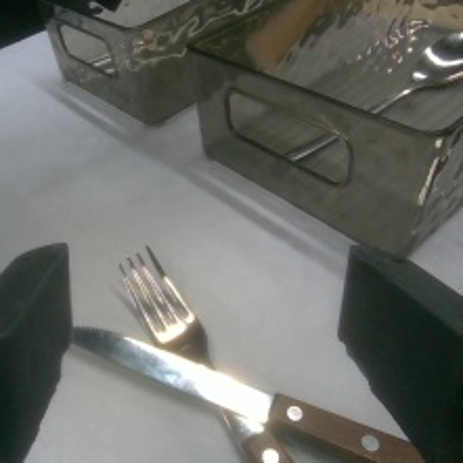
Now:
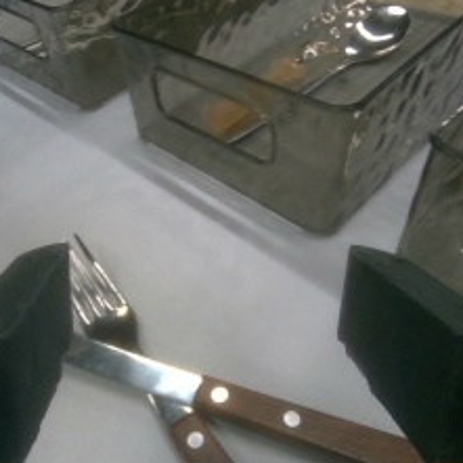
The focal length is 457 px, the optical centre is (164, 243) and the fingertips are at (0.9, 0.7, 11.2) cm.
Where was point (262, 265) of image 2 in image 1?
[331, 285]
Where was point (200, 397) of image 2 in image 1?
[273, 415]
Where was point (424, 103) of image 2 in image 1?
out of view
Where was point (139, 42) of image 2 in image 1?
[211, 62]
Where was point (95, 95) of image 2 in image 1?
[160, 112]
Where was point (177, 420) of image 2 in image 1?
[249, 436]
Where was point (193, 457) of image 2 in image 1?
out of view
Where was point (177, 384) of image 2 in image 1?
[246, 400]
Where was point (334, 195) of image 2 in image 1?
[408, 220]
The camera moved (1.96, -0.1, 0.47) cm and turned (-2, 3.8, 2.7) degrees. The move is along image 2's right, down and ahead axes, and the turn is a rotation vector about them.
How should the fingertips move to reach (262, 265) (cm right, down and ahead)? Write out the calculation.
Match in image 1: (331, 285)
Lens distortion: small
With the camera's turn undone = (331, 285) rotated by (2, -3.8, -2.7) degrees = (298, 261)
Disparity in x = 298 - 262 = 36 px
Pixels from centre = 298 - 164 = 134 px
Depth = (focal length * move right - pixels from centre * move ahead) / disparity = (457 * 1.96 - 134 * 0.47) / 36 = (895.72 - 62.98) / 36 = 832.74 / 36 = 23.1 cm
Right of the camera = (x - centre x) * depth / focal length = (262 - 164) * 23.1 / 457 = 5.0 cm
Down from the camera = (y - centre y) * depth / focal length = (265 - 243) * 23.1 / 457 = 1.1 cm
Offset = (right, down, depth) - fingertips = (5.0, 1.1, 23.1) - (0.9, 0.7, 11.2) = (4.1, 0.4, 11.9) cm
Between the fingers? no
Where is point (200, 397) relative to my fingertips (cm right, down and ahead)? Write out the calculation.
Match in image 1: (273, 415)
Lens distortion: small
With the camera's turn undone = (273, 415) rotated by (2, -3.8, -2.7) degrees = (248, 390)
Disparity in x = 248 - 200 = 48 px
Pixels from centre = 248 - 164 = 84 px
Depth = (focal length * move right - pixels from centre * move ahead) / disparity = (457 * 1.96 - 84 * 0.47) / 48 = (895.72 - 39.48) / 48 = 856.24 / 48 = 17.8 cm
Right of the camera = (x - centre x) * depth / focal length = (200 - 164) * 17.8 / 457 = 1.4 cm
Down from the camera = (y - centre y) * depth / focal length = (397 - 243) * 17.8 / 457 = 6.0 cm
Offset = (right, down, depth) - fingertips = (1.4, 6.0, 17.8) - (0.9, 0.7, 11.2) = (0.5, 5.3, 6.6) cm
Between the fingers? no
